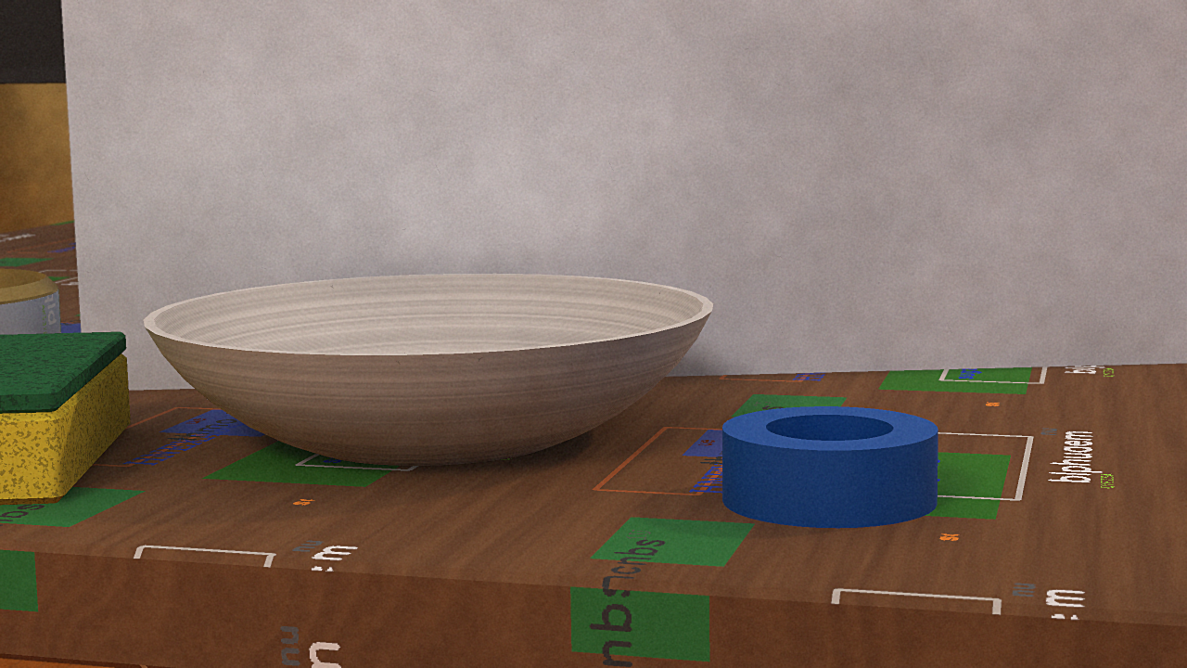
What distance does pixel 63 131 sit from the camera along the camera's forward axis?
310.2 centimetres

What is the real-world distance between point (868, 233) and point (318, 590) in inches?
11.34

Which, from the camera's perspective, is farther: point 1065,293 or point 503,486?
point 1065,293

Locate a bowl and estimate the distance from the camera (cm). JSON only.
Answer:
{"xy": [429, 387], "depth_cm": 47.4}

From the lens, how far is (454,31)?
0.63m

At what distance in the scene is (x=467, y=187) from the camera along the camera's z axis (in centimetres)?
63.6

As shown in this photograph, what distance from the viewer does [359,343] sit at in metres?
0.61

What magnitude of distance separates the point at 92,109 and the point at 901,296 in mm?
284

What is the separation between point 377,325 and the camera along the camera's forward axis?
0.62m

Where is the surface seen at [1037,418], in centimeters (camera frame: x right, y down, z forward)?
(13.6, 2.6, 56.8)

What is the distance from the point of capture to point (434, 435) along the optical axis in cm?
49.2

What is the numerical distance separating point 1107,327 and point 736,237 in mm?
136

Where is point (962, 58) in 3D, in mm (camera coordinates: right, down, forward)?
(127, -94, 638)

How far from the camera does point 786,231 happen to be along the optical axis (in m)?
0.64

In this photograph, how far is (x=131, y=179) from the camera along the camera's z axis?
0.63m

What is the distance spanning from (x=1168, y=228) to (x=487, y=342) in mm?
243
